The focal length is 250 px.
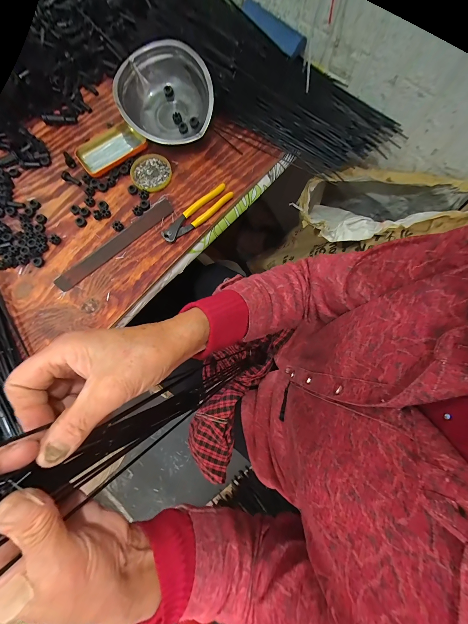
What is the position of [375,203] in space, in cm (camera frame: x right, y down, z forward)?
(43.5, -33.4, 75.4)

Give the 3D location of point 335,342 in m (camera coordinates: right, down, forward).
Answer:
(0.119, 0.036, 0.287)

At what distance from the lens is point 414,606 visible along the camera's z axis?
13.8cm

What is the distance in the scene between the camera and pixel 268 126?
1.772 ft

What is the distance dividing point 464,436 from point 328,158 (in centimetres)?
57.6

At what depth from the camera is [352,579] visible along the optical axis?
16.2 centimetres

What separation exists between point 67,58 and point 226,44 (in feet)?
1.20

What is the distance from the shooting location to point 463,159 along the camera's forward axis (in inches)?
21.78

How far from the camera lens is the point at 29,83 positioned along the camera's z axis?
564 mm

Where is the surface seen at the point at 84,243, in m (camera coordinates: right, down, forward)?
(-0.304, -0.139, 0.501)

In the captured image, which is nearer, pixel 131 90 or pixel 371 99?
pixel 131 90

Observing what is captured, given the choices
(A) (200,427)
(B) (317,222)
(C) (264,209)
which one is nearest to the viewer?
(A) (200,427)

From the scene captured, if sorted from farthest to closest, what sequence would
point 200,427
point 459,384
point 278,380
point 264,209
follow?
point 264,209, point 200,427, point 278,380, point 459,384

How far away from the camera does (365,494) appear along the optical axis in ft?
0.59

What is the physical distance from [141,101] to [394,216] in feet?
2.48

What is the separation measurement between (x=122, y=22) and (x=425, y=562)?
1.03 metres

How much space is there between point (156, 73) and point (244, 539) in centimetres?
82.1

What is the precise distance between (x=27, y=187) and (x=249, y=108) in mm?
511

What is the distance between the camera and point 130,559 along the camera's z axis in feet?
0.62

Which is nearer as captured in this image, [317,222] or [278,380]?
[278,380]

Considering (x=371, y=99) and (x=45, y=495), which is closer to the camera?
(x=45, y=495)

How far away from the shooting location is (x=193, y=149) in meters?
0.53

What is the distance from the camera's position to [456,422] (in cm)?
15.4
